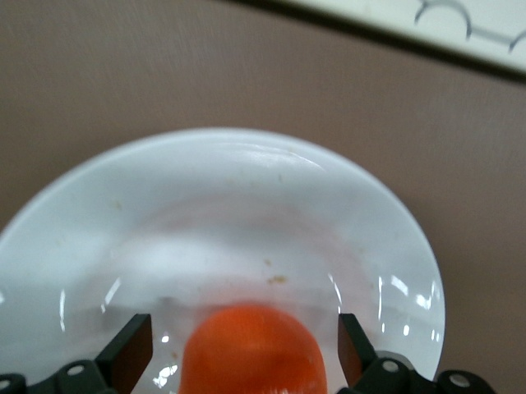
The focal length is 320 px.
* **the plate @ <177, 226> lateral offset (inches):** left 1.3
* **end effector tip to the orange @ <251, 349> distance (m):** 0.021
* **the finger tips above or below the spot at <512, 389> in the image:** above
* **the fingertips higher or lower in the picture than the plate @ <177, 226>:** lower
